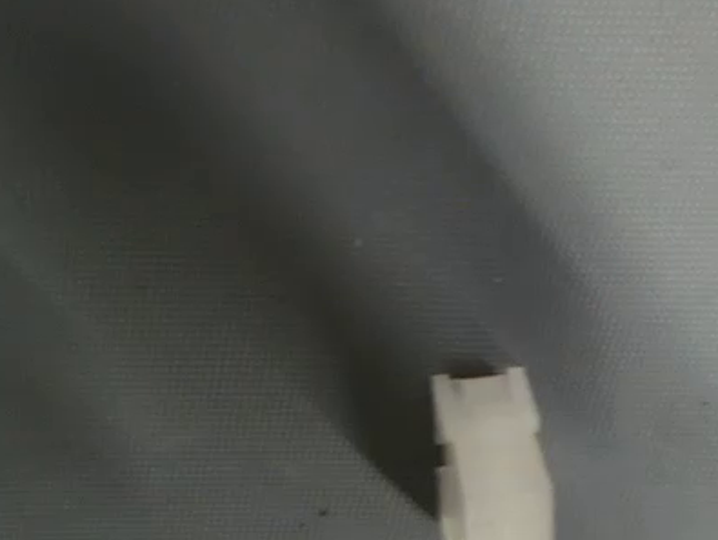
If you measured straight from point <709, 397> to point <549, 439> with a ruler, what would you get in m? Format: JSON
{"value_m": 0.021}
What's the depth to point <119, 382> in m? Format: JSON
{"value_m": 0.138}
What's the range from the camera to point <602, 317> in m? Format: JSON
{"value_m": 0.135}
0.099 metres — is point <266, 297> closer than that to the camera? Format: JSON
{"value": false}
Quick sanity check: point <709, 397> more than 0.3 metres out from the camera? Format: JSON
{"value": false}
